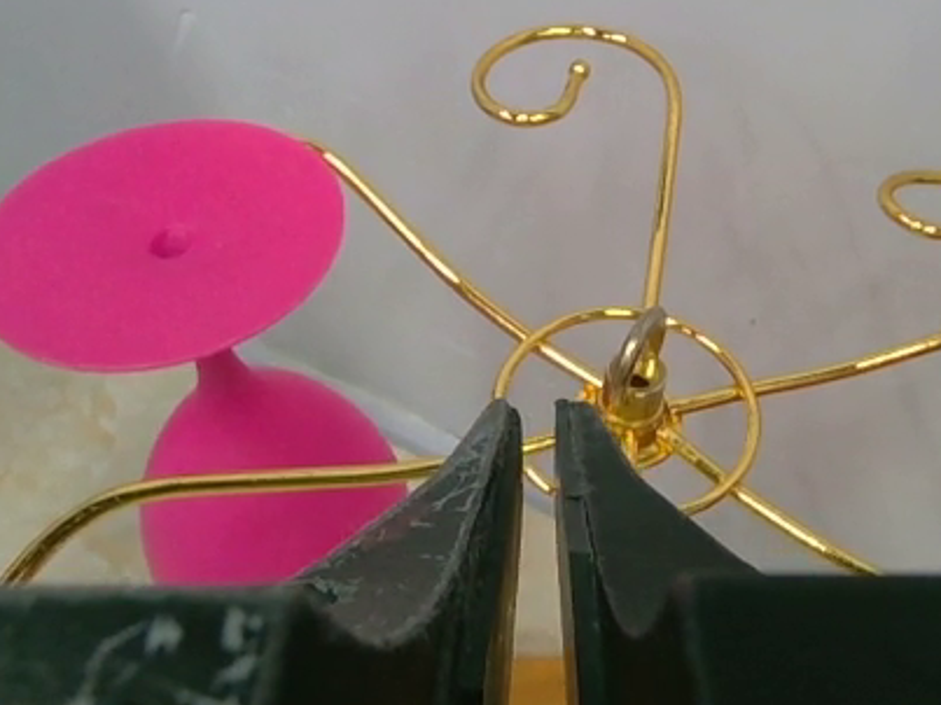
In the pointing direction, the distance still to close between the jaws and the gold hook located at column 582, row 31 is 20.4 cm.
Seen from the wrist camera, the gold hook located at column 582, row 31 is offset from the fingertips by 1.1 cm to the right.
